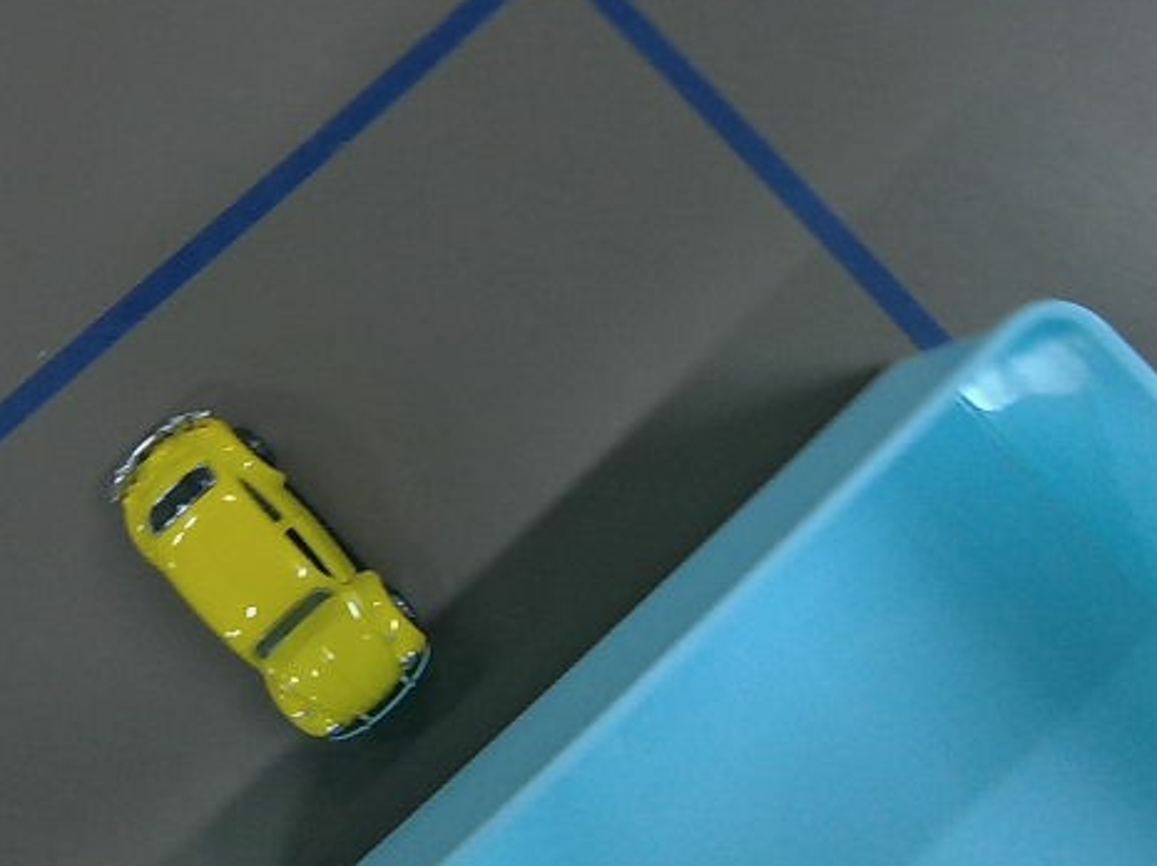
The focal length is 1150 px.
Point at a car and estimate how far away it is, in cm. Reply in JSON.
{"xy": [212, 513], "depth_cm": 34.2}
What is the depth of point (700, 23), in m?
0.380
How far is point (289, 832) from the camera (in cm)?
36.5
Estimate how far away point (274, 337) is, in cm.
37.8
